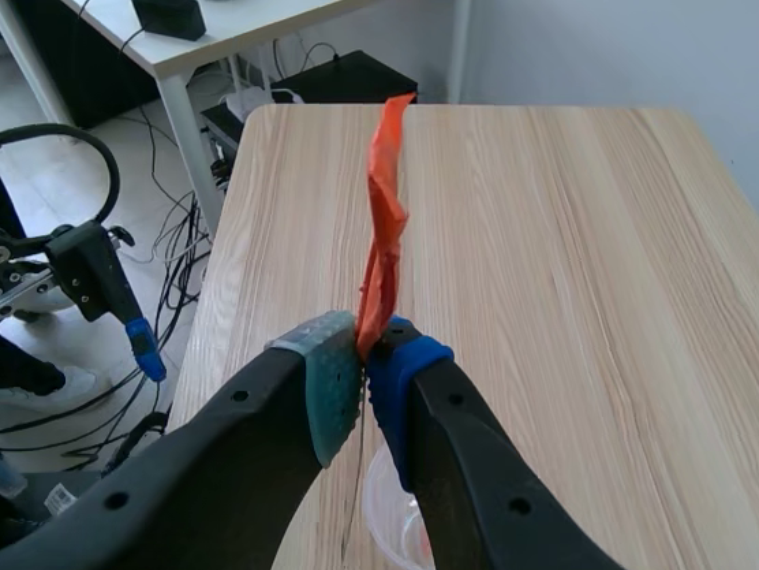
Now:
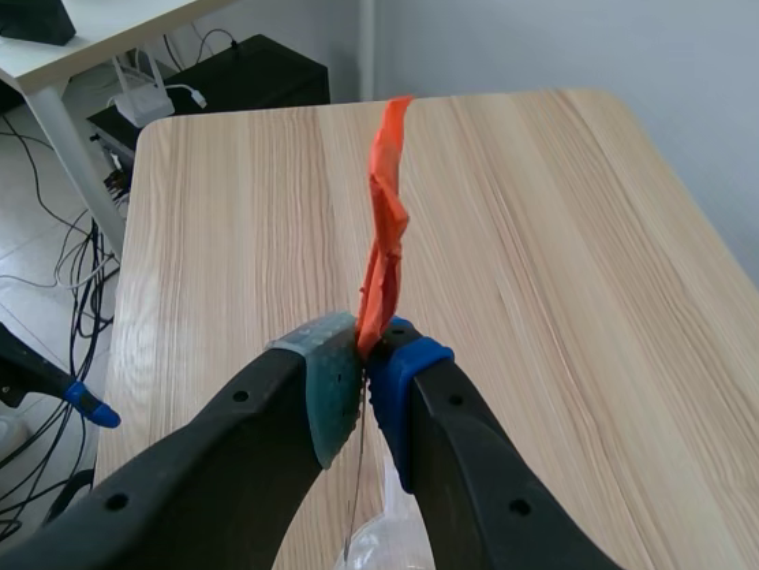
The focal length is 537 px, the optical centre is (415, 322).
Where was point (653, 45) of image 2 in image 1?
[735, 73]
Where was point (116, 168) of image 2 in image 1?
[219, 158]
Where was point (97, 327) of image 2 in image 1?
[182, 301]
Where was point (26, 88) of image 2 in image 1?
[160, 73]
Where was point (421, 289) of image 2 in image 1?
[480, 266]
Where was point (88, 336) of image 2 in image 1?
[173, 308]
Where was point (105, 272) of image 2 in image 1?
[197, 252]
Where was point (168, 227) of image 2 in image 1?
[263, 194]
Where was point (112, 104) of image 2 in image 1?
[223, 101]
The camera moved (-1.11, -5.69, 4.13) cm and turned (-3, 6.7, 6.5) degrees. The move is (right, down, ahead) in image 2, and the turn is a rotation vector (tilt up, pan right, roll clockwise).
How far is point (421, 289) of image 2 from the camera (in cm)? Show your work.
Match in image 1: (480, 266)
Lens distortion: small
Without the rotation = (480, 266) rotated by (3, -6.7, -6.5) degrees = (409, 234)
Disparity in y = 234 - 289 = -55 px
Pixels from centre = 234 - 322 = -88 px
Depth = (focal length * move down - pixels from centre * move ahead) / disparity = (537 * (-5.69) - (-88) * 4.13) / (-55) = (-3055.53 - (-363.44)) / (-55) = -2692.09 / (-55) = 48.9 cm
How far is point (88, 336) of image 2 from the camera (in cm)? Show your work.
Match in image 1: (173, 308)
Lens distortion: small
Without the rotation = (173, 308) rotated by (3, -6.7, -6.5) degrees = (91, 311)
Disparity in y = 311 - 336 = -25 px
Pixels from centre = 311 - 322 = -11 px
Depth = (focal length * move down - pixels from centre * move ahead) / disparity = (537 * (-5.69) - (-11) * 4.13) / (-25) = (-3055.53 - (-45.43)) / (-25) = -3010.1 / (-25) = 120.4 cm
